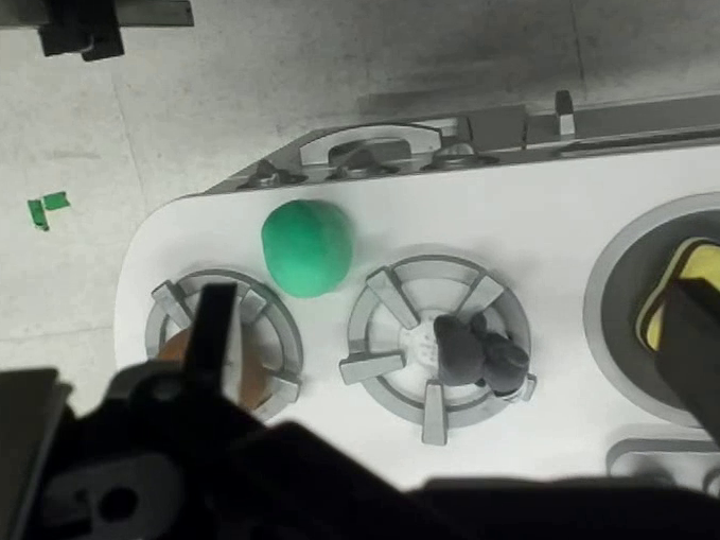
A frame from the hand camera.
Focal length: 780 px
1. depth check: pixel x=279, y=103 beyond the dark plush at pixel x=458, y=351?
Yes.
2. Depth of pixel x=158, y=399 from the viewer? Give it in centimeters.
Around 11.1 centimeters.
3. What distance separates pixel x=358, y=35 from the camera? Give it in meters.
Around 1.012 meters.
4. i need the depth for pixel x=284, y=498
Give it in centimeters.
Around 8.6 centimeters.
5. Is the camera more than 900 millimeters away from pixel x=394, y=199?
No.
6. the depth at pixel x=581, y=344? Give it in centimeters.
Around 56.7 centimeters.
